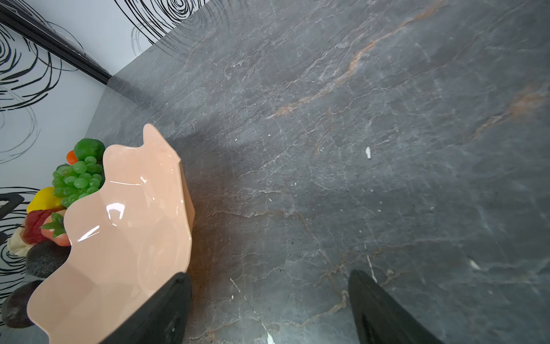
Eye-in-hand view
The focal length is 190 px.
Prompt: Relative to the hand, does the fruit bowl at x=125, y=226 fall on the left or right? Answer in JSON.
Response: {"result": "left"}

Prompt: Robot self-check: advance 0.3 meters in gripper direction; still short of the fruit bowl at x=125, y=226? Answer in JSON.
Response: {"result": false}

